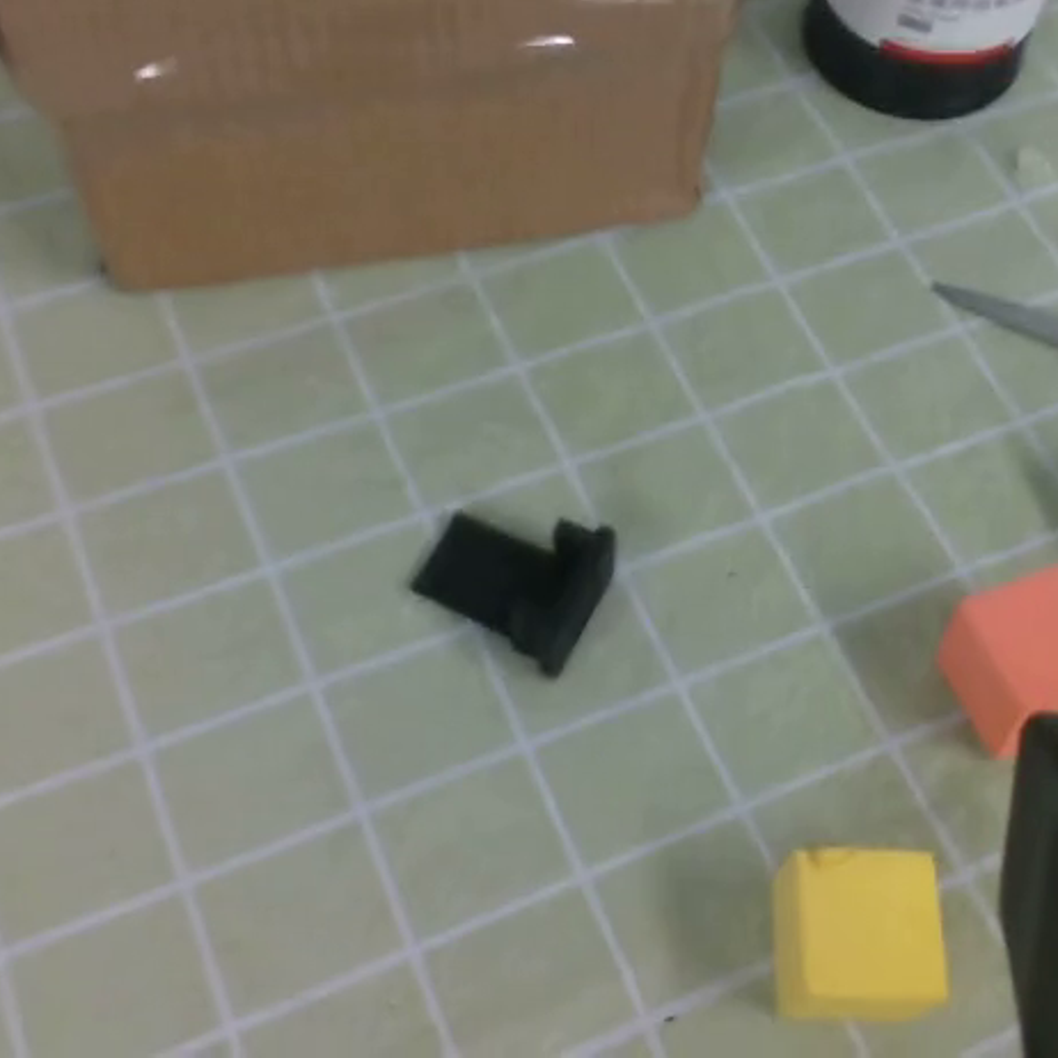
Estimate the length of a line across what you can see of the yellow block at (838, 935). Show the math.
True size ≈ 4.3 cm
Endpoints: (772, 935), (942, 935)
Size in pixels = 942 − 772 = 170 px
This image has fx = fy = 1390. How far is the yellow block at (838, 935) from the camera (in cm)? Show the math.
Depth = focal length × true size ÷ size in pixels = 1390 × 4.3 ÷ 170 = 35.2 cm
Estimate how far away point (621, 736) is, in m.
0.39
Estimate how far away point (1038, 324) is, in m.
0.47
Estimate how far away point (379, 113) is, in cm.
40.4
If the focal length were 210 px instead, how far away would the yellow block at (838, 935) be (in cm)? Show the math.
Depth = focal length × true size ÷ size in pixels = 210 × 4.3 ÷ 170 = 5.3 cm
